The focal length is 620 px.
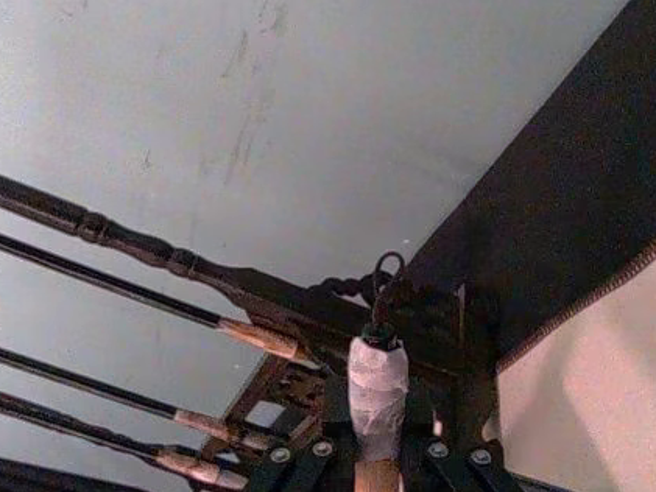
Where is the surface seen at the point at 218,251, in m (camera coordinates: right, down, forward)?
(-0.094, 0.004, 0.539)

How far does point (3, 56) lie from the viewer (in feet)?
1.331

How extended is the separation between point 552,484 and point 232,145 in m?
0.307

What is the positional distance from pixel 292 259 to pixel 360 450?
1.240 ft

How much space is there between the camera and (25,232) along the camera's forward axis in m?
0.561

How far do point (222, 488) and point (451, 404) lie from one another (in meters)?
0.244

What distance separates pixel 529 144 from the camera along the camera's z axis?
363mm

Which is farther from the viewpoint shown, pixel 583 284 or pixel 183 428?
pixel 183 428

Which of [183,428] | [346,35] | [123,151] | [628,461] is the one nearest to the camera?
[628,461]

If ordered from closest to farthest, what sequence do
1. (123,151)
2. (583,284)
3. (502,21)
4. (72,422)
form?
(583,284)
(502,21)
(72,422)
(123,151)

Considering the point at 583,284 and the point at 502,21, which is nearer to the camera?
the point at 583,284

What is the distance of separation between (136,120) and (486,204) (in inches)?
9.83

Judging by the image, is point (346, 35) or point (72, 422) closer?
point (346, 35)

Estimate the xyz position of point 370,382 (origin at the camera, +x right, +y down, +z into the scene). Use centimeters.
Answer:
(1.0, 3.3, 15.1)

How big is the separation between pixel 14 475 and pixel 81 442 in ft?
0.601

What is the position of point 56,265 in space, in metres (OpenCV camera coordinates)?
(-0.119, 0.008, 0.273)

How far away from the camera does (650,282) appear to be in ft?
0.730

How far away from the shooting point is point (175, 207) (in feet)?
1.648

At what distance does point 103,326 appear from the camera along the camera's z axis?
67.5 cm

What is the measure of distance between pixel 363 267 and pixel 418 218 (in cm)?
7.9

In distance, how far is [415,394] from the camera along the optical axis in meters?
0.162

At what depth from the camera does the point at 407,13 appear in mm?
339

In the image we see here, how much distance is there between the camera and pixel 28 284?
2.061 ft
